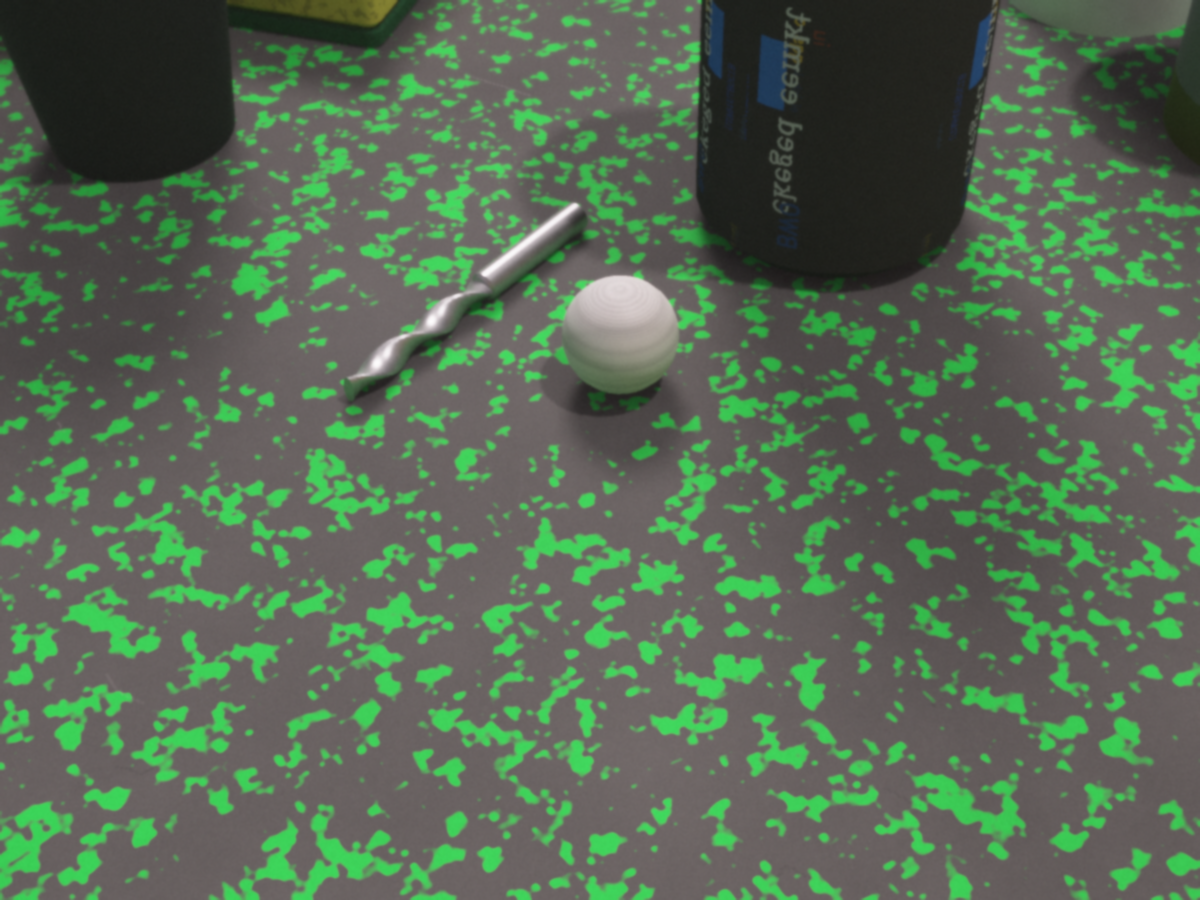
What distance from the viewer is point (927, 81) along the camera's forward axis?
343mm

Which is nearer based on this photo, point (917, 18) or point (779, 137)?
point (917, 18)

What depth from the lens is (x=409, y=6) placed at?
1.558 ft

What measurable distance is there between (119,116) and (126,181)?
21 millimetres

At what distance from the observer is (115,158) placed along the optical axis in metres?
0.411

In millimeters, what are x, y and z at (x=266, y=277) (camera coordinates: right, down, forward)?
(-80, -42, 388)

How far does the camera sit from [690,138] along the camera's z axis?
1.401ft

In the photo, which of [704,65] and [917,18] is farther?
[704,65]

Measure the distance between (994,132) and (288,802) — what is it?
25.9cm

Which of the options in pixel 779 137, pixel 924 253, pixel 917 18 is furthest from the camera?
pixel 924 253

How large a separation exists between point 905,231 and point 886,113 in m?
0.034

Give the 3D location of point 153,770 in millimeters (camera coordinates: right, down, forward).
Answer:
(-80, 57, 287)

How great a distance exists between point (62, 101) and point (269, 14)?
0.283 ft

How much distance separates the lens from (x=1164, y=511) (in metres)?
0.328

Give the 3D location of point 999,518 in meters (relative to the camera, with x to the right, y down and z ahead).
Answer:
(0.081, 0.014, 0.327)

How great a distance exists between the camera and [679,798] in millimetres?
281

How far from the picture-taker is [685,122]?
1.418ft

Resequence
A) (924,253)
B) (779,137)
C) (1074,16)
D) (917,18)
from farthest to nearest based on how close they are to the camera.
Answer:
(1074,16), (924,253), (779,137), (917,18)

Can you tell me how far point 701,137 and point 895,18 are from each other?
0.065 meters

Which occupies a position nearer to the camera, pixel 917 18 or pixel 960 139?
pixel 917 18

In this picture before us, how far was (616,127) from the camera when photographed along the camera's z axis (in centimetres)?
43.1

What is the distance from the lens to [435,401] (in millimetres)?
355

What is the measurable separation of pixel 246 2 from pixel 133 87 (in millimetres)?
81
